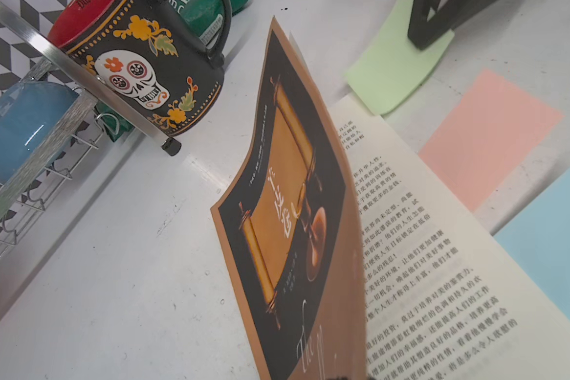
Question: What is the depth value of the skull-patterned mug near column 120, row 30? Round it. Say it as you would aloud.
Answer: eleven inches

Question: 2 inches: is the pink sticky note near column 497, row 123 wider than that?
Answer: yes

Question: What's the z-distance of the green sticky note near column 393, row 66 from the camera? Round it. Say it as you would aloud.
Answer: ten inches

